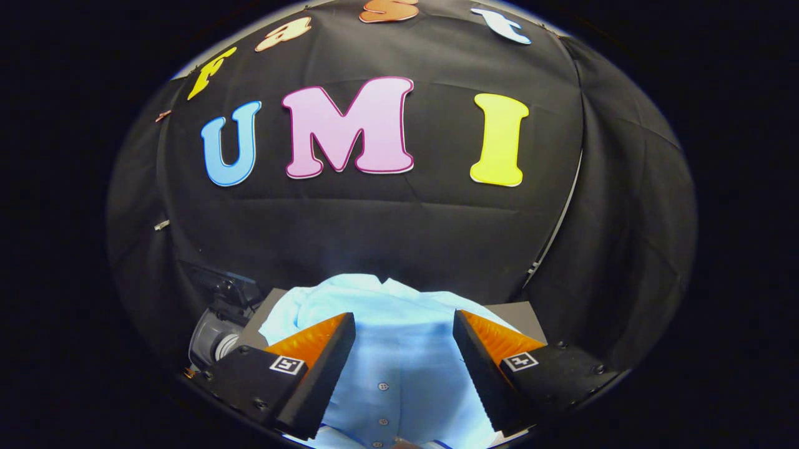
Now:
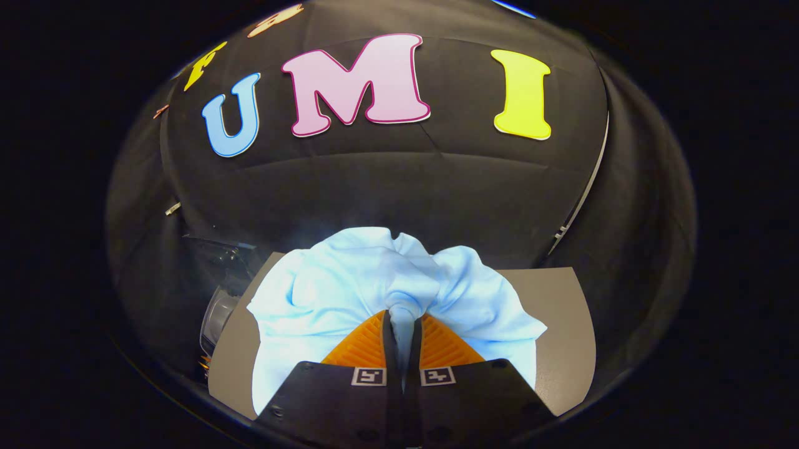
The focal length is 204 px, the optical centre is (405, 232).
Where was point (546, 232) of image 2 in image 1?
[518, 269]
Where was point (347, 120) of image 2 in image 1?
[338, 166]
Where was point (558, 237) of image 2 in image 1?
[531, 272]
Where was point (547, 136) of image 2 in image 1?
[518, 182]
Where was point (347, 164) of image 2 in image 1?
[335, 208]
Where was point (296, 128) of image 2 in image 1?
[290, 169]
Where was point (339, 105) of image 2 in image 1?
[332, 151]
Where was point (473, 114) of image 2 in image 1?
[452, 165]
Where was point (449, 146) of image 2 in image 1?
[428, 195]
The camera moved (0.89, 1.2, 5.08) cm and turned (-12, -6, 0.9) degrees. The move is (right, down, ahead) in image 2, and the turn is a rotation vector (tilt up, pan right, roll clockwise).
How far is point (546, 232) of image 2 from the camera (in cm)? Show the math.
In image 1: (518, 269)
Lens distortion: too large to triangulate
Estimated depth ≈ 56.4 cm
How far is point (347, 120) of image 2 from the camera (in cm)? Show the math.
In image 1: (338, 166)
Lens distortion: too large to triangulate
Estimated depth ≈ 39.7 cm
